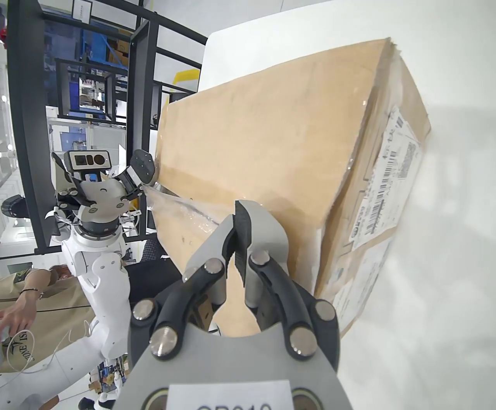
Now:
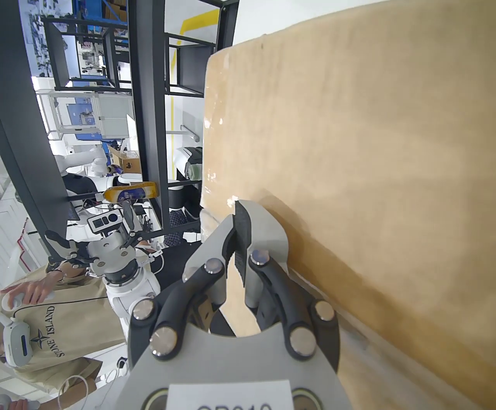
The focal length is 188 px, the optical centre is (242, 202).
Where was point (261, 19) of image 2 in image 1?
[213, 83]
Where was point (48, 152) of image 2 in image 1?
[48, 165]
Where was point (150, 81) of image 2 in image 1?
[140, 116]
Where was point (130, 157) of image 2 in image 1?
hidden
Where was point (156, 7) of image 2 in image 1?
[149, 69]
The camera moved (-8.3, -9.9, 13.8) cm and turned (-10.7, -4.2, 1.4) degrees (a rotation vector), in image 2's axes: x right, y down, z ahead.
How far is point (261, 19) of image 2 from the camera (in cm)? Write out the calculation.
Same point in image 1: (213, 83)
Lens distortion: too large to triangulate
Depth by eye ~ 28.2 cm
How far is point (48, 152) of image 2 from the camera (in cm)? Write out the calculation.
Same point in image 1: (48, 165)
Lens distortion: too large to triangulate
Depth by eye ~ 59.6 cm
